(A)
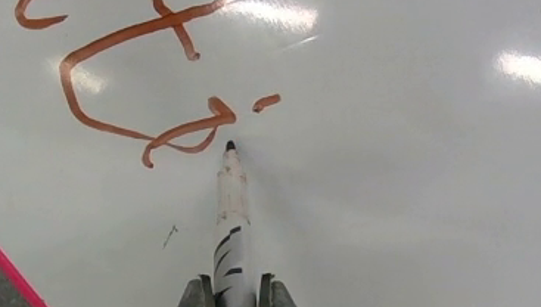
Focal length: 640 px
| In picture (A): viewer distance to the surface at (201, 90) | 18 centimeters |
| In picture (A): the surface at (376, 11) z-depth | 16 centimeters |
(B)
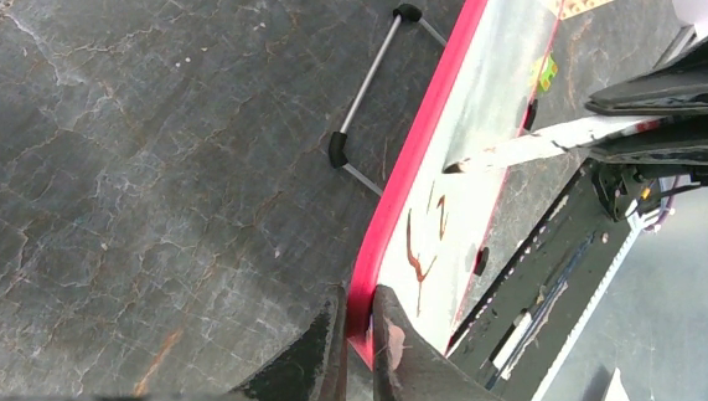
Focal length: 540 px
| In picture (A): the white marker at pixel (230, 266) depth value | 14 centimeters |
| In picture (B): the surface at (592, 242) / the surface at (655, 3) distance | 39 centimeters |
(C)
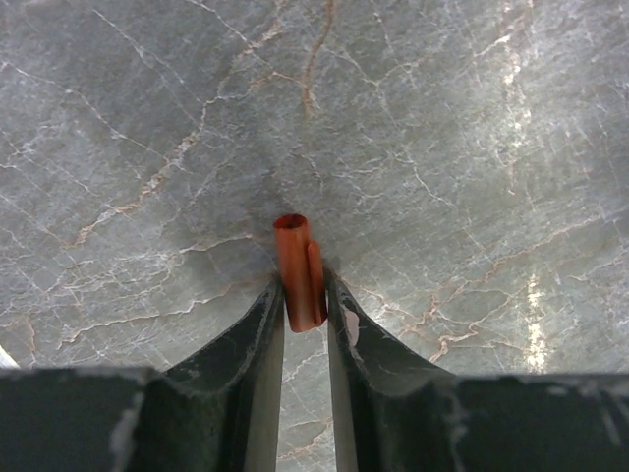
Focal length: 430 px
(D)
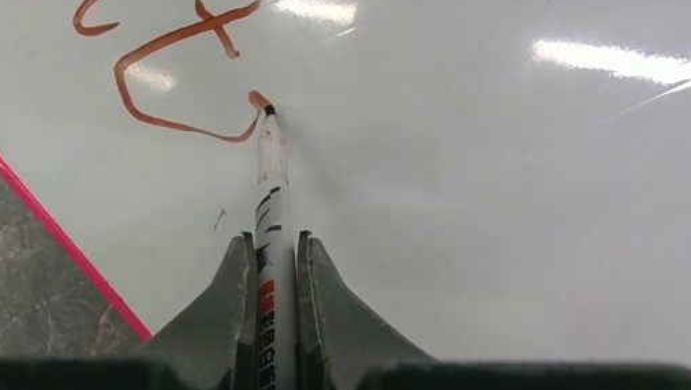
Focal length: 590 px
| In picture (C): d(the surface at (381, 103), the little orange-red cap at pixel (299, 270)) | 6 centimeters |
